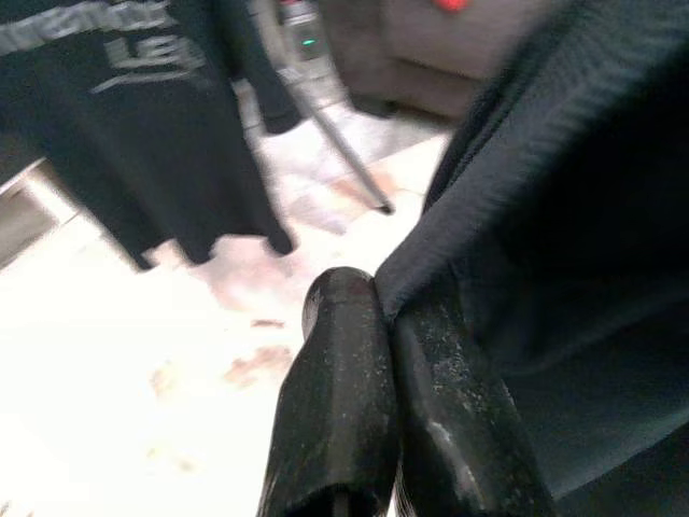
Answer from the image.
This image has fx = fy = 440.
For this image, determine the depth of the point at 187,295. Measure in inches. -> Approximately 36.4 inches
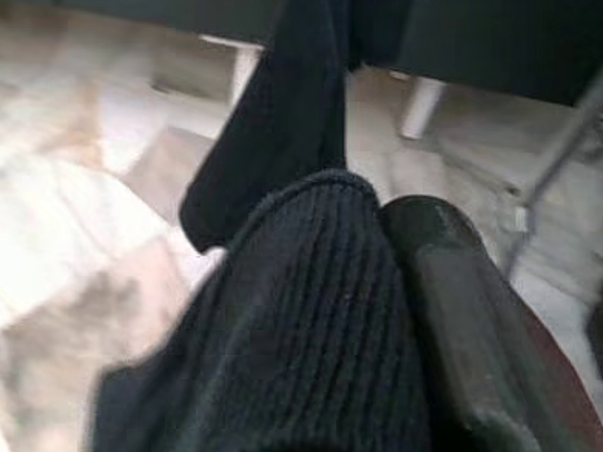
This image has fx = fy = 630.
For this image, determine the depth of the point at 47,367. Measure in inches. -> Approximately 33.9 inches
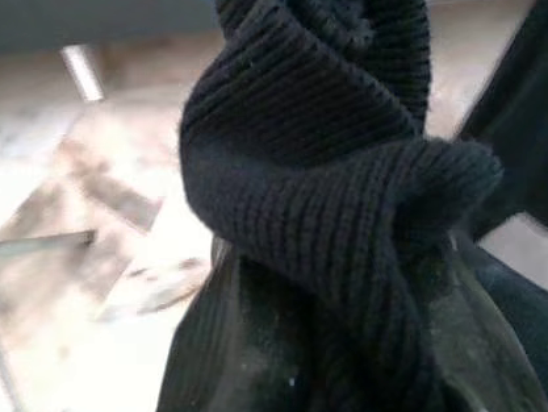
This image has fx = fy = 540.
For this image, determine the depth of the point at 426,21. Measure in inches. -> Approximately 3.0 inches
